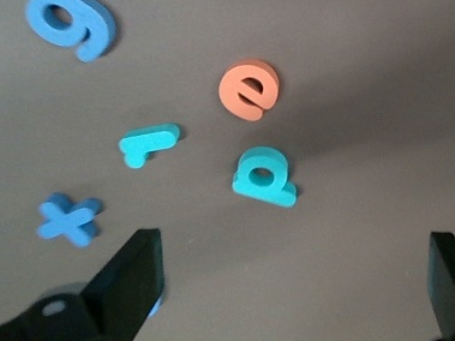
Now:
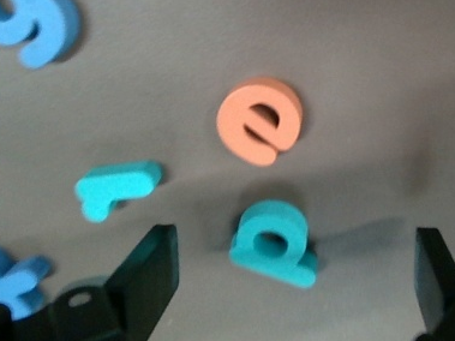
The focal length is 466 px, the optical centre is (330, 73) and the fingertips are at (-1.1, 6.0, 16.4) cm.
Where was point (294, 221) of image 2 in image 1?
[278, 160]
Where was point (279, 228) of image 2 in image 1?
[267, 165]
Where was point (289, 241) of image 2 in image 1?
[275, 174]
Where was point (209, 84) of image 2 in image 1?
[212, 64]
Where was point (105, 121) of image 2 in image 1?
[137, 96]
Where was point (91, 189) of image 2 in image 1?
[130, 145]
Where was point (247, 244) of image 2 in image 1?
[245, 177]
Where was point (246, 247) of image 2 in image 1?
[244, 180]
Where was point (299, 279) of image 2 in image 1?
[283, 201]
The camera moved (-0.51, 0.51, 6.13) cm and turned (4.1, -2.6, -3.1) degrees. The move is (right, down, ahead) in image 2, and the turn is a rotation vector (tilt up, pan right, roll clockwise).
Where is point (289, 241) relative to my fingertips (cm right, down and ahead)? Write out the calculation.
Same point in image 1: (275, 174)
Lens distortion: small
Without the rotation = (275, 174) rotated by (-4.1, 2.6, 3.1) degrees = (289, 206)
Shift in y = 206 − 241 = -35 px
Pixels from centre = 206 − 73 = 133 px
Depth = (focal length × move down − pixels from centre × move ahead) / shift = (466 × 0.51 − 133 × 6.13) / (-35) = (237.66 − 815.29) / (-35) = -577.63 / (-35) = 16.5 cm
Right of the camera = (x − centre x) × depth / focal length = (289 − 330) × 16.5 / 466 = -1.5 cm
Down from the camera = (y − centre y) × depth / focal length = (241 − 73) × 16.5 / 466 = 5.9 cm
From the fingertips = (right, down, depth) − fingertips = (-1.5, 5.9, 16.5) − (-1.1, 6.0, 16.4) = (-0.4, -0.1, 0.1) cm
Would closing now pinch that exact spot? yes
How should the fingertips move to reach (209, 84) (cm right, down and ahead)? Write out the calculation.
Same point in image 1: (212, 64)
Lens distortion: small
Without the rotation = (212, 64) rotated by (-4.1, 2.6, 3.1) degrees = (234, 92)
Shift in x = 234 − 209 = 25 px
Pixels from centre = 234 − 330 = -96 px
Depth = (focal length × move right − pixels from centre × move ahead) / shift = (466 × (-0.51) − (-96) × 6.13) / 25 = (-237.66 − (-588.48)) / 25 = 350.82 / 25 = 14.0 cm
Right of the camera = (x − centre x) × depth / focal length = (209 − 330) × 14.0 / 466 = -3.6 cm
Down from the camera = (y − centre y) × depth / focal length = (84 − 73) × 14.0 / 466 = 0.3 cm
From the fingertips = (right, down, depth) − fingertips = (-3.6, 0.3, 14.0) − (-1.1, 6.0, 16.4) = (-2.5, -5.7, -2.4) cm
Would closing now pinch that exact spot? no
